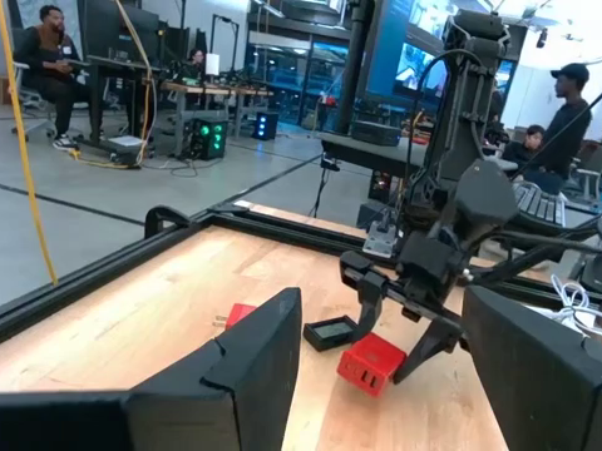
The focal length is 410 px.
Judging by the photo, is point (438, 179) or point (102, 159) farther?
point (102, 159)

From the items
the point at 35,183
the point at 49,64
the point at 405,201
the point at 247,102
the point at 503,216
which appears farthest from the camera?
the point at 247,102

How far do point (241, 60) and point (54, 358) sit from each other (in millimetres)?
5667

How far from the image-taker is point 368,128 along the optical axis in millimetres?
1150

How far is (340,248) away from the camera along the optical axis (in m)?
0.712

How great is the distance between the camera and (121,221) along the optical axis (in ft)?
9.383

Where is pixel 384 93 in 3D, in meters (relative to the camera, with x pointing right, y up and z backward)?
(0.226, 0.357, -1.080)

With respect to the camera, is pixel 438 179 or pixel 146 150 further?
pixel 146 150

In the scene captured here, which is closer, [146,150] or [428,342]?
[428,342]

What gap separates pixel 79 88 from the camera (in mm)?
4096

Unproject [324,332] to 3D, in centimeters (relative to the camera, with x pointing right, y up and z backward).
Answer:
(2.7, -12.1, -45.8)

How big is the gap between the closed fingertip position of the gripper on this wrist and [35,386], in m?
0.358

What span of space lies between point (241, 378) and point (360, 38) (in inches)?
44.91

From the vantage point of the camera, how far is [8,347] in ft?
1.281

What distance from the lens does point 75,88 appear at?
4.061 metres

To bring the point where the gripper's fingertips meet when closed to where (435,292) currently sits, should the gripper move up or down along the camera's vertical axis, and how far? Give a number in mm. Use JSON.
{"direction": "down", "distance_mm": 49}

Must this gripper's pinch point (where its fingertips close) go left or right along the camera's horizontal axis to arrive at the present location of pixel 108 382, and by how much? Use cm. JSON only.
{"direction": "left", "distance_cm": 18.6}

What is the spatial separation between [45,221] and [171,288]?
2.582 m

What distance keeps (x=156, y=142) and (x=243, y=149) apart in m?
1.156

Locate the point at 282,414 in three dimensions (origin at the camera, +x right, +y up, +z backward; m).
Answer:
(-0.004, -0.040, -0.087)

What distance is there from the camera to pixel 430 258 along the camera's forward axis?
1.238 ft

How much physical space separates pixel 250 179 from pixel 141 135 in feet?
4.038

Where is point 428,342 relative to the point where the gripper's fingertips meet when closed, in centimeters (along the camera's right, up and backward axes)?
(10.5, -9.6, -28.3)

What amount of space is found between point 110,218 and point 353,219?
1.766 meters

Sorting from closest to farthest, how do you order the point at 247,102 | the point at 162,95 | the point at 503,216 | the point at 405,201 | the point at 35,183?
the point at 503,216 < the point at 405,201 < the point at 35,183 < the point at 162,95 < the point at 247,102

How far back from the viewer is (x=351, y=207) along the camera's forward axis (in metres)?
3.638

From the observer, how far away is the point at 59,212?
2.866 m
